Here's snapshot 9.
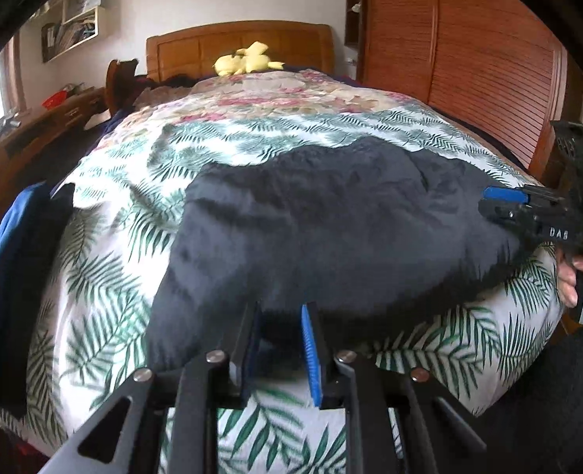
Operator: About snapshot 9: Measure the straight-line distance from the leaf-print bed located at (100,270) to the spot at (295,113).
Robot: Roughly 717 mm
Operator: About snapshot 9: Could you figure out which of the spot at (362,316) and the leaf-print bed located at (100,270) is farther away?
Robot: The leaf-print bed located at (100,270)
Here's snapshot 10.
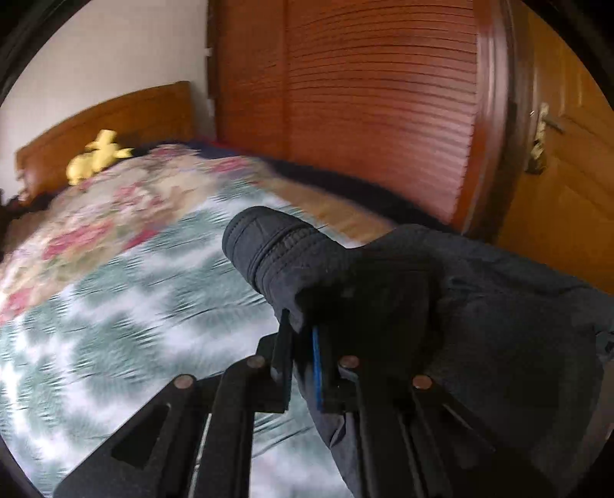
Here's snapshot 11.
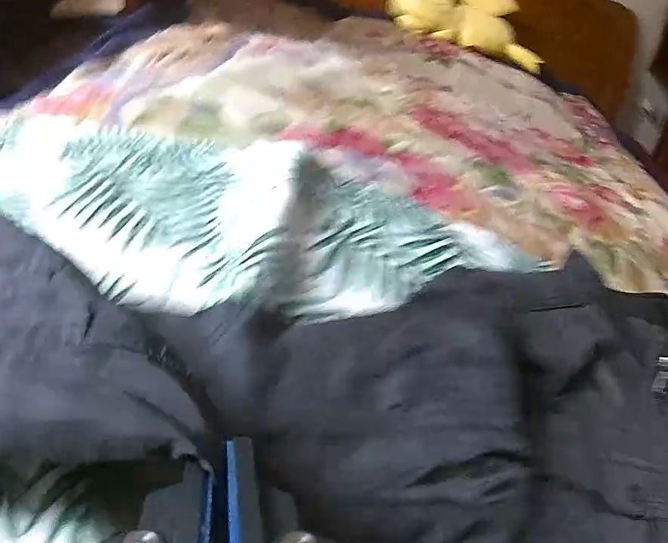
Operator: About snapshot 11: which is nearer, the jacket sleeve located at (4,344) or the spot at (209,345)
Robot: The jacket sleeve located at (4,344)
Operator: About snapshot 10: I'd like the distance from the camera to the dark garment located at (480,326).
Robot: Roughly 171 mm
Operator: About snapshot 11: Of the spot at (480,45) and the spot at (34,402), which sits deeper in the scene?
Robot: The spot at (480,45)
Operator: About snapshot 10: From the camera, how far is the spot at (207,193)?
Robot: Roughly 537 mm
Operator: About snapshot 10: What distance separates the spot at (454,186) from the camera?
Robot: Roughly 441 mm
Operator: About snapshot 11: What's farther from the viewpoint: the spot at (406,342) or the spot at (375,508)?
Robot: The spot at (406,342)
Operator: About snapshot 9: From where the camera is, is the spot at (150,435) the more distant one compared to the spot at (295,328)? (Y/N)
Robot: N
